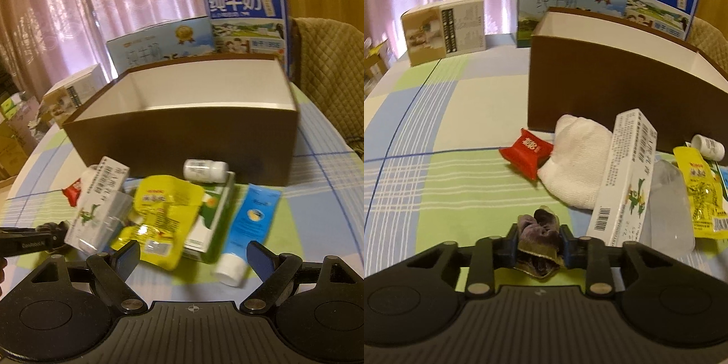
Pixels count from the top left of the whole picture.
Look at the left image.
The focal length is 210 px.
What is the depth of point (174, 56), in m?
0.46
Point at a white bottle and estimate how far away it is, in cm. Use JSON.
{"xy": [205, 171], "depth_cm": 23.7}
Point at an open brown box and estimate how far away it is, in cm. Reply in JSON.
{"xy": [182, 142], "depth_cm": 25.1}
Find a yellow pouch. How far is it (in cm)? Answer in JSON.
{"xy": [163, 215], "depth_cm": 21.8}
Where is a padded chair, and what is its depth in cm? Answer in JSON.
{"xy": [339, 73], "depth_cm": 48.7}
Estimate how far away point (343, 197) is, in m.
0.23
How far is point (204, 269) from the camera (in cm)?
21.6
